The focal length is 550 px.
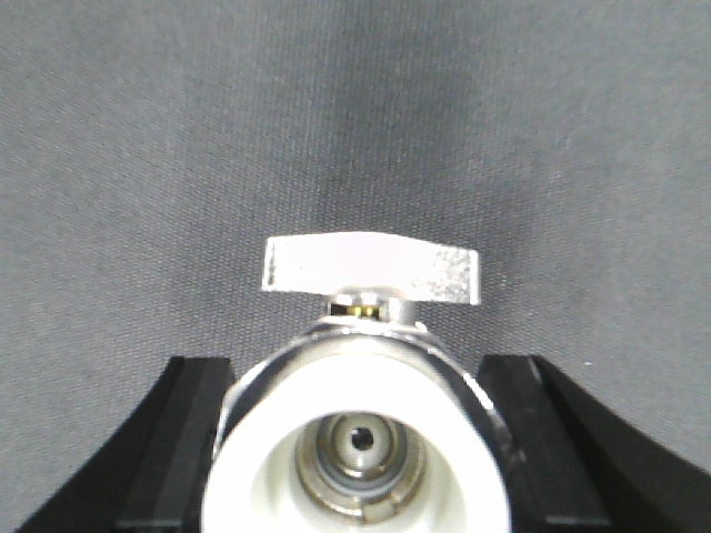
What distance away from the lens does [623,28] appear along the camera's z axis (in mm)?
226

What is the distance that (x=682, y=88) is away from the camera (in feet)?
0.740

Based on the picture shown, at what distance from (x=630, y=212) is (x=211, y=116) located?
173 millimetres

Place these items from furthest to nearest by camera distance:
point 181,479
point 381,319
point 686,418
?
point 686,418, point 381,319, point 181,479

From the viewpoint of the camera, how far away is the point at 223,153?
0.732 feet

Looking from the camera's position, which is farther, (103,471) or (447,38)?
(447,38)

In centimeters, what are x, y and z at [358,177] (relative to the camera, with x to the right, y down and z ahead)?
(0.2, -2.9, 22.3)

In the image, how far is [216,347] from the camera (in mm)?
221

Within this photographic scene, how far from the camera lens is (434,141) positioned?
224 millimetres

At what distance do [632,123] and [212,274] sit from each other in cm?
18.0

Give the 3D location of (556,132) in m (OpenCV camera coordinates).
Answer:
(0.082, -0.047, 0.224)

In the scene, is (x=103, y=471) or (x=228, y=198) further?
(x=228, y=198)

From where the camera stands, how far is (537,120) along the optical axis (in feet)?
0.736

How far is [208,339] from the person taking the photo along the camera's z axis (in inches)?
8.70

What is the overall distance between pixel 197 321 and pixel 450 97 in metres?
0.137

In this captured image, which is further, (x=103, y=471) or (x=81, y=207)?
(x=81, y=207)

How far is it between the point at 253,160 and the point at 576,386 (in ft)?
0.529

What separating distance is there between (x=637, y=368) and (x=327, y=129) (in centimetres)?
15.7

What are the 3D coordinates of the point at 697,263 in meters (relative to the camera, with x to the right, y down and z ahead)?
(0.138, 0.006, 0.223)

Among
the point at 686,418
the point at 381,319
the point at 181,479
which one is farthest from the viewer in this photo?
the point at 686,418

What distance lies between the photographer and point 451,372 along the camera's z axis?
9.4 cm

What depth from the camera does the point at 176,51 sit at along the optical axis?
0.734ft
